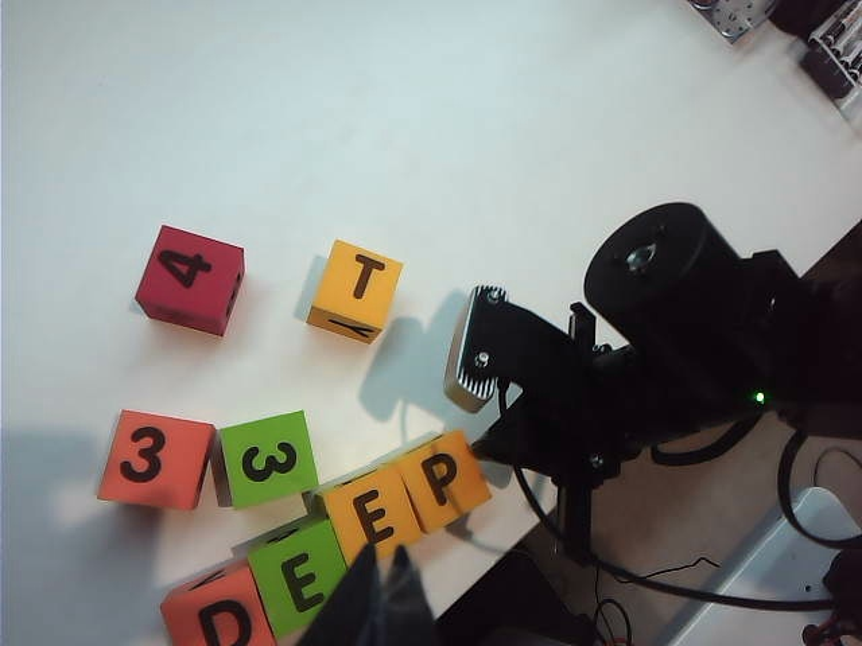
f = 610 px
Is the green block at (267, 451) less than 40 mm wide?
A: Yes B: No
=> B
For the green block at (267, 451) to reach the location of the red-orange block at (217, 608), what distances along the camera's left/right, up/down and forward/back are needed?
A: 20 mm left, 83 mm down, 27 mm back B: 20 mm right, 83 mm up, 27 mm back C: 20 mm left, 83 mm up, 27 mm back D: 20 mm right, 83 mm down, 27 mm back
=> A
